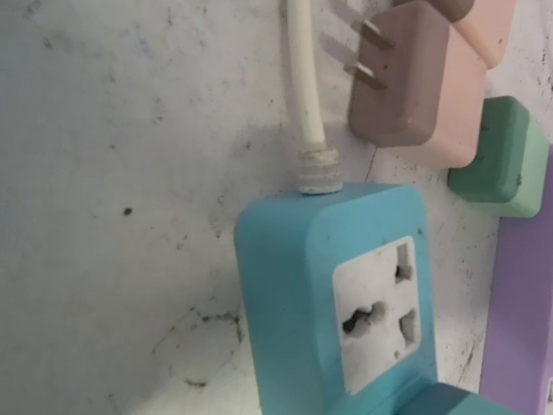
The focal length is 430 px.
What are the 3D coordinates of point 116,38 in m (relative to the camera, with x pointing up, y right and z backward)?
(0.036, -0.035, -0.107)

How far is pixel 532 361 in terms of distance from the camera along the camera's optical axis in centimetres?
19.2

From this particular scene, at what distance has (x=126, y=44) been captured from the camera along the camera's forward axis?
0.108 meters

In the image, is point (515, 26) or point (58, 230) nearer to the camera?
point (58, 230)

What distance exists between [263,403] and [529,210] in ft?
0.468

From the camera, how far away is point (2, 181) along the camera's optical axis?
0.096 m

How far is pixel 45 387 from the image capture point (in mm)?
101

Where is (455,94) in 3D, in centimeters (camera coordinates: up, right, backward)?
(3.6, 6.2, -14.2)

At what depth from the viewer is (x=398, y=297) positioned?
0.402 ft

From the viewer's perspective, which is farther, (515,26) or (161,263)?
(515,26)

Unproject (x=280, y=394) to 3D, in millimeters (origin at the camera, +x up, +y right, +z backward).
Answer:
(-49, 2, -122)

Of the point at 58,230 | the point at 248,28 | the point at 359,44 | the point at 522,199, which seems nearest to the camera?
the point at 58,230

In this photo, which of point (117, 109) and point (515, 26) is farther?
point (515, 26)

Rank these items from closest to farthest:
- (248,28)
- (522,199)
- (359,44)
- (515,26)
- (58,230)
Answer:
(58,230), (248,28), (359,44), (522,199), (515,26)

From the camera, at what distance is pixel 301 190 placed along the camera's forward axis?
12.8 cm

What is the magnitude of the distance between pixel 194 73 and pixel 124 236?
42 millimetres

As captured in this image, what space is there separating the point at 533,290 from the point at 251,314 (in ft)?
0.498

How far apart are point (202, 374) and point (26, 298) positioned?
0.047 metres

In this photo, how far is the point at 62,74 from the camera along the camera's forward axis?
0.332ft

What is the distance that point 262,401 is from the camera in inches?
5.17

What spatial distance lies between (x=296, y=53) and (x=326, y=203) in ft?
0.158

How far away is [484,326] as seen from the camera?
21.1cm

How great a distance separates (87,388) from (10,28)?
7.3cm
